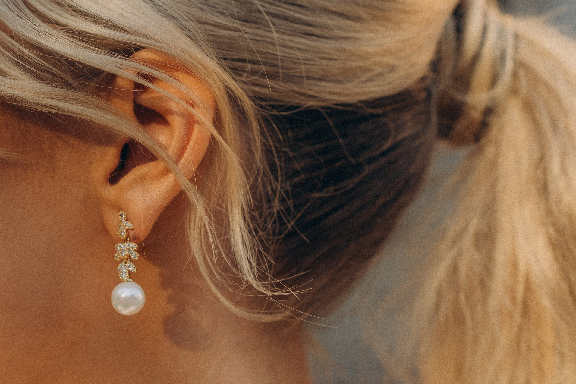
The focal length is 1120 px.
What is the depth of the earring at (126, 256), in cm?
34.5
